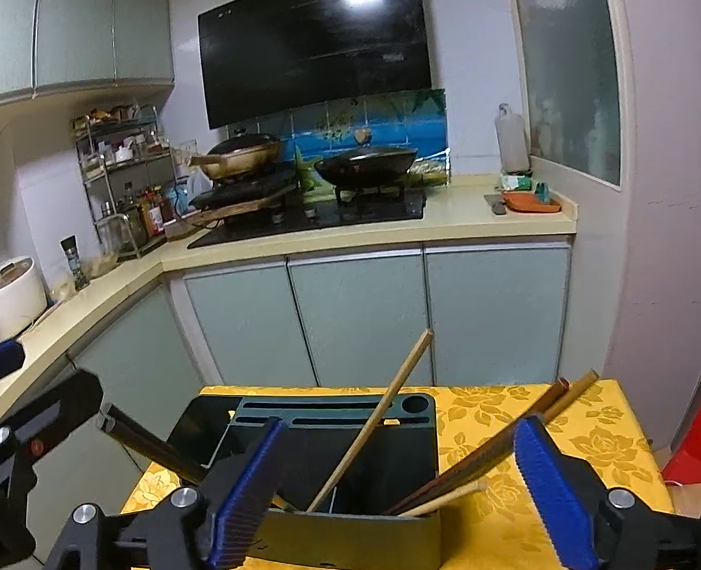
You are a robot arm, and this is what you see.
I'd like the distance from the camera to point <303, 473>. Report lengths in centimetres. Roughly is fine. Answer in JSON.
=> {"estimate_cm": 27}
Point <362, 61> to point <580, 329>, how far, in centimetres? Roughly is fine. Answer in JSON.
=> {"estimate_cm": 108}
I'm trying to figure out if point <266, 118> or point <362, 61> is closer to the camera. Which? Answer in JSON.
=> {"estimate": "point <362, 61>"}
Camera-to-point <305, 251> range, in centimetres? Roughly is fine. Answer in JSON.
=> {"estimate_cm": 98}
